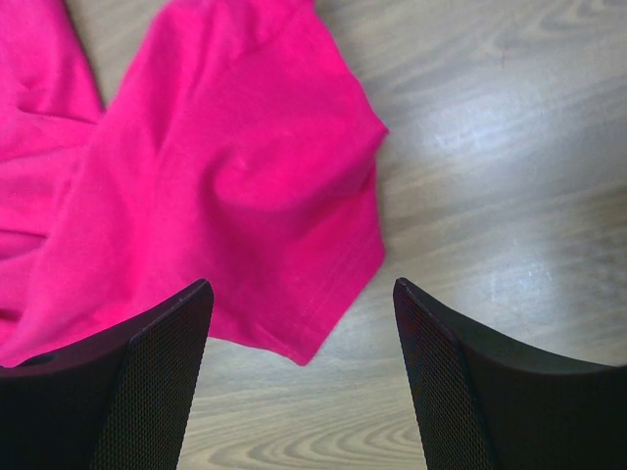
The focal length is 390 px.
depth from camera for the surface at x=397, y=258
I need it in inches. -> 9.2
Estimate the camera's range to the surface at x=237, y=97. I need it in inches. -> 8.0
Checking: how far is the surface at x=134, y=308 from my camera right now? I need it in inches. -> 10.0
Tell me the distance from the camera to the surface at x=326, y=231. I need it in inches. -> 9.5
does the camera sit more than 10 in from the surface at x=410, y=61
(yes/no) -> no
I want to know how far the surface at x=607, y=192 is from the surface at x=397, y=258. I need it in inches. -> 4.6
